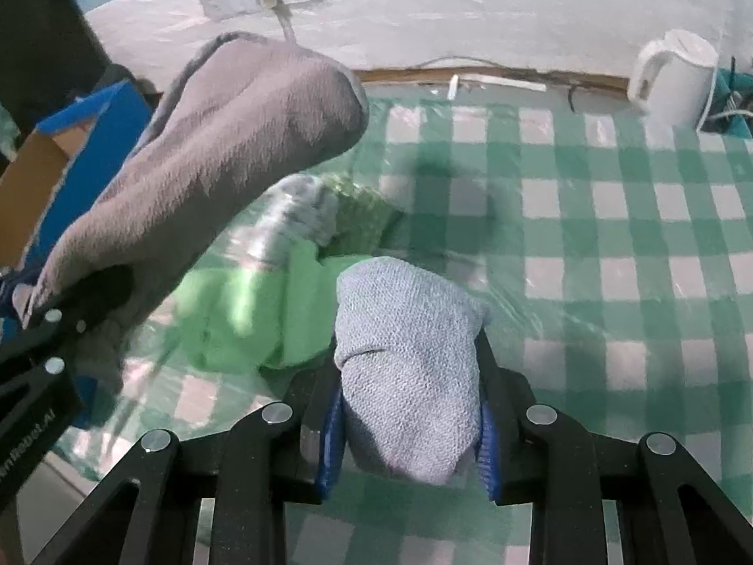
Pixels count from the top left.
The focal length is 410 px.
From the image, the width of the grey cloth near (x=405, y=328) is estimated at 34mm.
